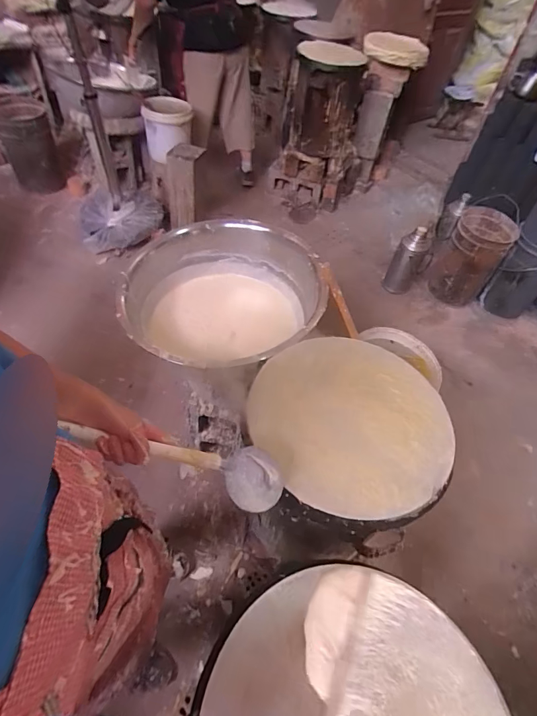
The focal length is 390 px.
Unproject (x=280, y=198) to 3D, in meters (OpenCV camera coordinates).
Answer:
(0.087, -1.126, 2.776)

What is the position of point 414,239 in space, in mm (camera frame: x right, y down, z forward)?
(715, -582, 1921)

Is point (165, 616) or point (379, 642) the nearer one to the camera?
point (379, 642)

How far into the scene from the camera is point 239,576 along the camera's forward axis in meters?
1.25

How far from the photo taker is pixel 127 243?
2204 mm

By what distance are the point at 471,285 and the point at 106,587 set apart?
6.941 ft

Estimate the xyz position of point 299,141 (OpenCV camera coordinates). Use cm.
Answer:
(19.4, -136.6, 247.3)

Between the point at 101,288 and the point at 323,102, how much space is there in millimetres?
1687

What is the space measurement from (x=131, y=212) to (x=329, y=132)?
1273mm

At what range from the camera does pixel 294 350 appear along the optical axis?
837mm

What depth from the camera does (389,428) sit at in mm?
728

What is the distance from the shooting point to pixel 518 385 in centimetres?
181.0

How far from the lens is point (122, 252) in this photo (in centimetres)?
219.9

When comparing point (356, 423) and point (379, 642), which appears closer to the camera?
point (379, 642)

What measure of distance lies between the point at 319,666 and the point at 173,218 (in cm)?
225.7

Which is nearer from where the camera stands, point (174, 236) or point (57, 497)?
point (57, 497)

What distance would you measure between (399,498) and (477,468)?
1.16 metres

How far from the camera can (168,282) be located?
123.8 cm

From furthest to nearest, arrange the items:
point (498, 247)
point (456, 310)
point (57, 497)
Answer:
point (456, 310), point (498, 247), point (57, 497)

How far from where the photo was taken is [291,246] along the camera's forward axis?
1.15 m

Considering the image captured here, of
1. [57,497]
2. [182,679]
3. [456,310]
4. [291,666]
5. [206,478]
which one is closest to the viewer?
[57,497]

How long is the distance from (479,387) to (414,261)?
2.677 ft

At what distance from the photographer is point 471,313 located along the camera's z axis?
6.955ft
